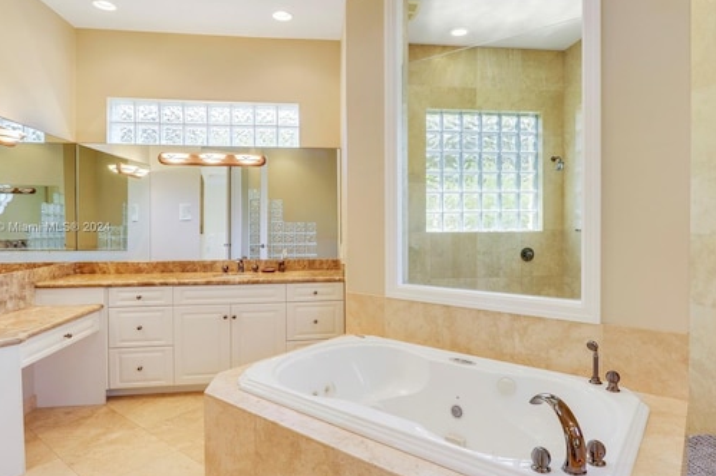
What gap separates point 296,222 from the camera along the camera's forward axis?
11.2 ft

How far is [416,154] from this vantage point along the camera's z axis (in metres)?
2.78

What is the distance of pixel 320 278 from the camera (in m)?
3.03

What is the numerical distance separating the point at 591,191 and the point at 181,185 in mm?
3012

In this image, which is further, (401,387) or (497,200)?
(497,200)

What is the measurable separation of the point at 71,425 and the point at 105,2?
9.34ft

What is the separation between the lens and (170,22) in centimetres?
316

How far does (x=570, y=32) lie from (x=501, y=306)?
1.54 metres

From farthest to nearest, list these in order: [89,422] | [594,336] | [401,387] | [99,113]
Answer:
[99,113] > [89,422] > [401,387] > [594,336]

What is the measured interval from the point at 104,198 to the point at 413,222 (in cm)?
247

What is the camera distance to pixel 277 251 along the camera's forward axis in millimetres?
3424

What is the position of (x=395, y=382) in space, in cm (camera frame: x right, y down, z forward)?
(22, 82, 226)

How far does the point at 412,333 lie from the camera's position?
245cm

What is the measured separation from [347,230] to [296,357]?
3.11ft

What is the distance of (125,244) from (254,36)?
6.60 ft

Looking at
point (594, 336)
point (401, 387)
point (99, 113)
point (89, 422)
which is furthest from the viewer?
point (99, 113)

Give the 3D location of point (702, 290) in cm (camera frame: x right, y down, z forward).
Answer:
(202, 31, 218)

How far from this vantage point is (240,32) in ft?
10.8

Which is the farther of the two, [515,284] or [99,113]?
[99,113]

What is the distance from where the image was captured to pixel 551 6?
2.74 metres

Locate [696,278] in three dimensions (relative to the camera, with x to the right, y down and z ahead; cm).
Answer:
(202, 24, 222)

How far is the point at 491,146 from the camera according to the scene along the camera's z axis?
2.91m

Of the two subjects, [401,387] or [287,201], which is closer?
[401,387]
